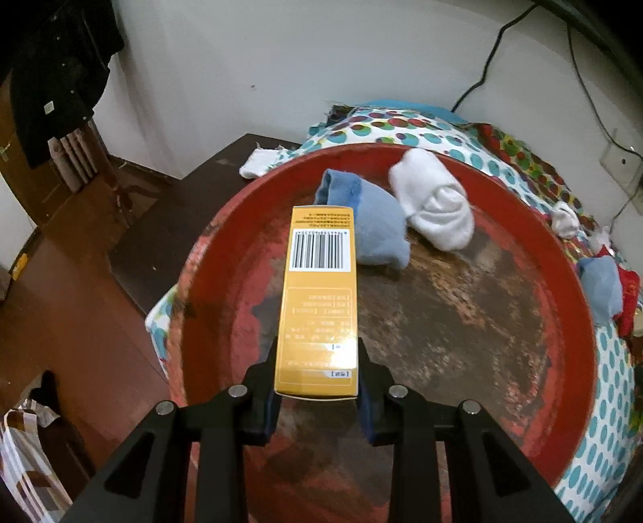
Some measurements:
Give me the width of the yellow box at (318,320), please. 1.1 inches.
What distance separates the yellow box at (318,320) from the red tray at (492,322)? 5.9 inches.
